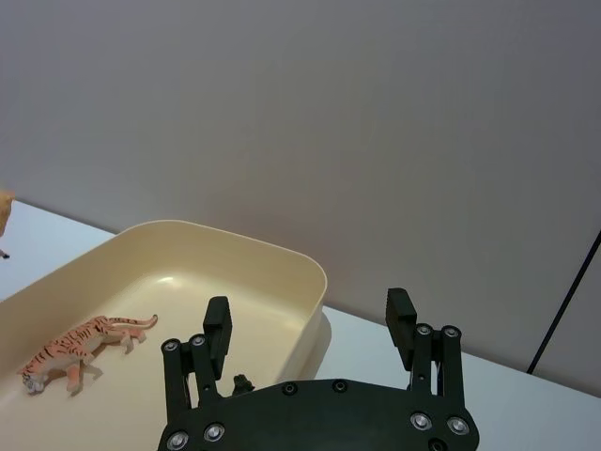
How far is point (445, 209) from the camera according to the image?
324 millimetres

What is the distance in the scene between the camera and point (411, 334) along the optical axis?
0.154 metres

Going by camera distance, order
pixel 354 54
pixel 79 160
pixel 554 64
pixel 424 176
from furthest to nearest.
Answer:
1. pixel 79 160
2. pixel 424 176
3. pixel 354 54
4. pixel 554 64

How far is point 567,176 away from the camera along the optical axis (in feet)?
0.888

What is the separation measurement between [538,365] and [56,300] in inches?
18.79

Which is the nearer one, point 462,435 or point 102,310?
point 462,435

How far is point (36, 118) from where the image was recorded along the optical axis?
1.654 feet

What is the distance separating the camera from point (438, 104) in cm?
28.6

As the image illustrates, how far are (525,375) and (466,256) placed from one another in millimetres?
140

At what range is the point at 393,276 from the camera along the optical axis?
382 mm

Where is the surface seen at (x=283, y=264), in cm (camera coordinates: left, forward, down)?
(1.8, 40.2, 4.2)

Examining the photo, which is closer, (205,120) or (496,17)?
(496,17)

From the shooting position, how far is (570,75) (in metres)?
0.243

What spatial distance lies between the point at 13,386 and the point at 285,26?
1.301 feet

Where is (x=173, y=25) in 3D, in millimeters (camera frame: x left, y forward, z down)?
(120, 348, -190)

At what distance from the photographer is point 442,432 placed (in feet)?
0.336

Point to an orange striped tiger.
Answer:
[80, 349]

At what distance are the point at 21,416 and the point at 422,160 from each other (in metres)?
0.404

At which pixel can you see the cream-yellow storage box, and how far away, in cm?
[283,283], 41.1 cm
